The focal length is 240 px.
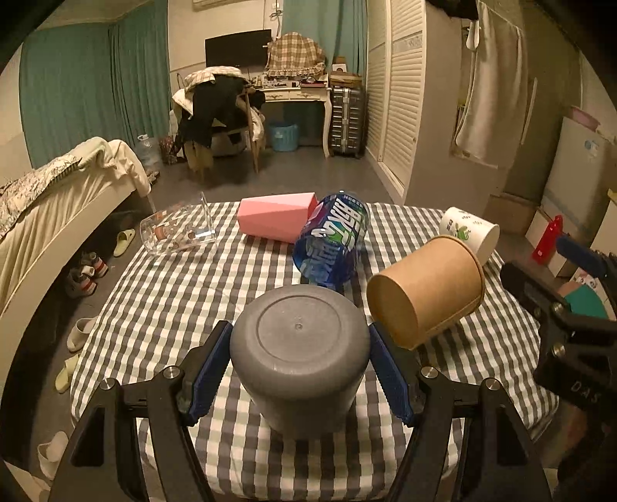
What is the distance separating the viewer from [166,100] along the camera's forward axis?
6.837 feet

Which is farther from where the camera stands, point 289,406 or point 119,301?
point 119,301

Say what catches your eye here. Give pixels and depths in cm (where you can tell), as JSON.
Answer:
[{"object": "blue water bottle", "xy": [334, 241]}, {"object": "clear glass", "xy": [179, 232]}, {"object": "pink cup", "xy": [276, 222], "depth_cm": 28.0}, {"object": "white printed cup", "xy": [469, 232], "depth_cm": 25.4}, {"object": "grey cup", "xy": [299, 359], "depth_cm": 8.9}, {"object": "bed", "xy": [58, 201]}]

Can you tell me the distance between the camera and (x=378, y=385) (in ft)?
0.56

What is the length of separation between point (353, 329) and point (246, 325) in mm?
47

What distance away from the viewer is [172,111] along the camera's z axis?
76.79 inches

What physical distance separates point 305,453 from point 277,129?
2.53 meters

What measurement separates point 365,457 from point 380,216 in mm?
332

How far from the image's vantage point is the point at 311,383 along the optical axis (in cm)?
8.2

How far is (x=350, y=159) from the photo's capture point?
2082 millimetres

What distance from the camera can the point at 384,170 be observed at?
1621 mm

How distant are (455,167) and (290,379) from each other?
1381 millimetres

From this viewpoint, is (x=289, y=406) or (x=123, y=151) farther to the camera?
(x=123, y=151)

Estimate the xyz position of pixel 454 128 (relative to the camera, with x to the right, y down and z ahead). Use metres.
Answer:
(0.783, -0.688, 0.869)

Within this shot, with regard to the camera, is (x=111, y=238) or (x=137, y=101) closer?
(x=111, y=238)

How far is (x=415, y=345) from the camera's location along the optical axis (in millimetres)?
162

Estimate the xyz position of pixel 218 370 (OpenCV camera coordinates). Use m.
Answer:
(-0.034, 0.044, 0.088)

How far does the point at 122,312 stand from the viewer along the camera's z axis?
0.21 m
